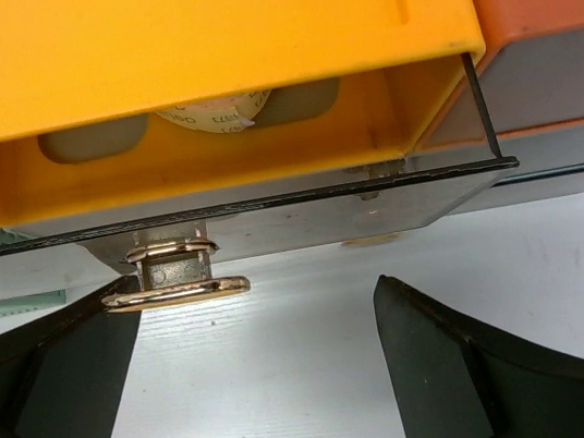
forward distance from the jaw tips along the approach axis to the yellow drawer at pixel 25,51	2 cm
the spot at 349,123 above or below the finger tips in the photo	above
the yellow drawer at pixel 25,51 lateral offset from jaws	left by 6 cm
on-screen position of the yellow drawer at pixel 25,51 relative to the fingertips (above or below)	above
